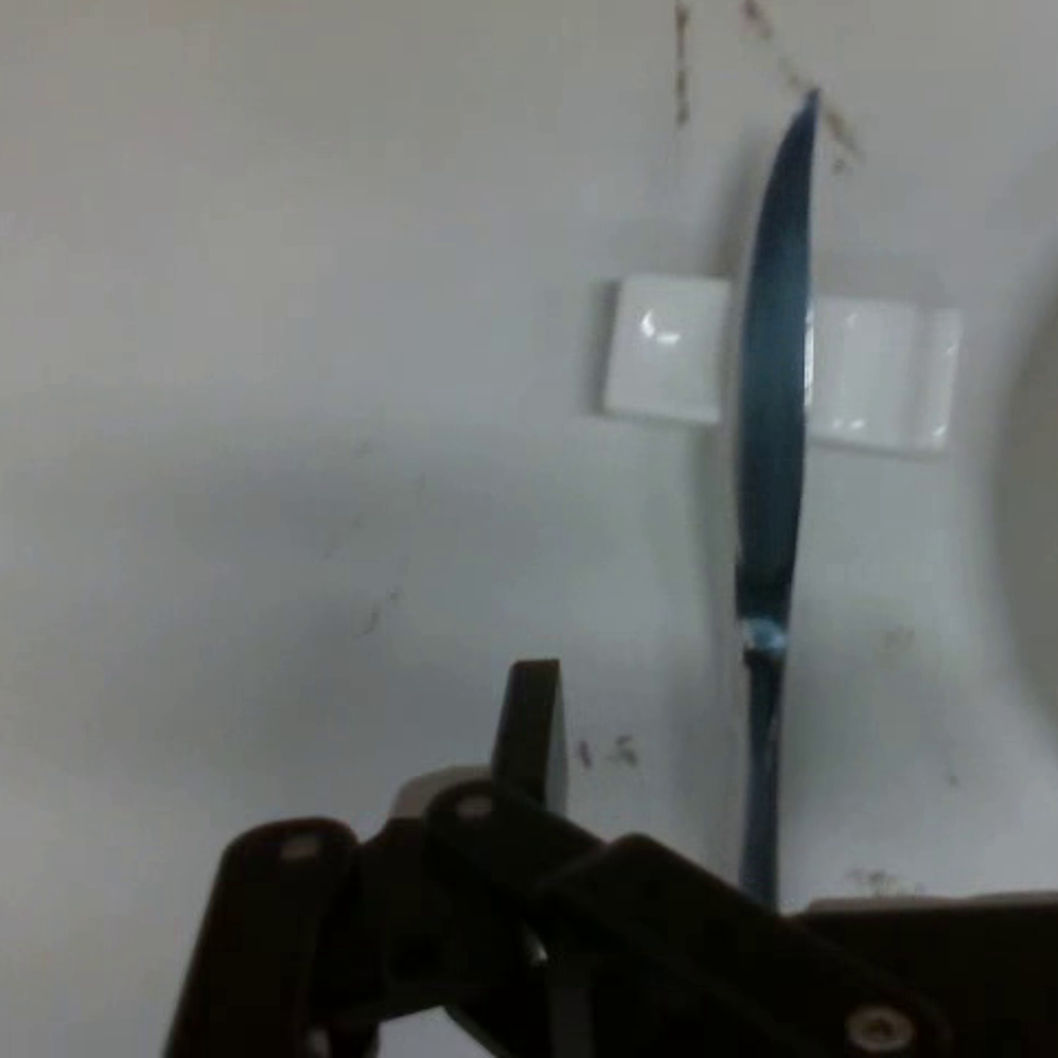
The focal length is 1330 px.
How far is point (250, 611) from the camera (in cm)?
31.4
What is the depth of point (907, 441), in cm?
27.5
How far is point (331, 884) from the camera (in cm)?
12.1
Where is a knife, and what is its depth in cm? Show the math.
Location: (772, 441)
Edges: (737, 497), (801, 499)
Size in pixels = √((801 − 737)² + (499 − 497)²) = 64 px
Physical size ≈ 1.4 cm
Distance from the camera = focal length × physical size / size in pixels = 1330 × 1.4 / 64 = 29.1 cm
